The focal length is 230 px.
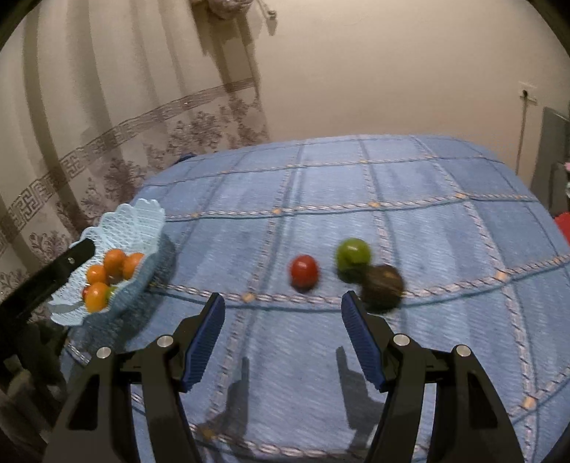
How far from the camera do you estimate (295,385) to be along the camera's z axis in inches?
5.37

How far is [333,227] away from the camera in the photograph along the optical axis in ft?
0.835

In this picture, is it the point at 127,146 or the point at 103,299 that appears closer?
the point at 103,299

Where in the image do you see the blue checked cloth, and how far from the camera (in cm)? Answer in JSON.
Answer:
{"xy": [358, 200], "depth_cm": 28.1}

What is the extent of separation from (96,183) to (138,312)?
0.409 metres

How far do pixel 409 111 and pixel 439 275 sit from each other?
3.421ft

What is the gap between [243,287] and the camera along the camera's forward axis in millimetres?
216

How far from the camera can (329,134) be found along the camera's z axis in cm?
107.1

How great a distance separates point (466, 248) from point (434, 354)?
0.180 m

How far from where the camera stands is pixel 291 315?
183mm

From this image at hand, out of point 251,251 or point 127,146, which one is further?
point 127,146

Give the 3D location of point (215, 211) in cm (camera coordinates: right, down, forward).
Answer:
(-10.3, -3.0, 32.3)

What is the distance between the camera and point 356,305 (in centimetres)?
9.9

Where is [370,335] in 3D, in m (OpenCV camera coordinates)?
(0.034, 0.041, 0.078)

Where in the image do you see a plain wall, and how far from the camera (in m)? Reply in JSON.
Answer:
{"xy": [358, 68], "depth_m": 0.811}

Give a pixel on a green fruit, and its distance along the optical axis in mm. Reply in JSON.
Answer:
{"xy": [353, 252], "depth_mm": 186}

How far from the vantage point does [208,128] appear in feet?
2.303

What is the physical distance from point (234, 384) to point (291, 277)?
0.104 meters

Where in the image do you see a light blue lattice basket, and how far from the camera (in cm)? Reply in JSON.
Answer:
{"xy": [137, 223], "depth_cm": 29.5}

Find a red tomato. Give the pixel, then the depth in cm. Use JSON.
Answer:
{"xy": [304, 271], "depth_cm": 19.1}

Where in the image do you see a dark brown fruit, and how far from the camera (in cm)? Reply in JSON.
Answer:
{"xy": [382, 283], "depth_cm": 16.1}

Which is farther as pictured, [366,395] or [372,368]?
[366,395]

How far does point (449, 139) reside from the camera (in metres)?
0.384
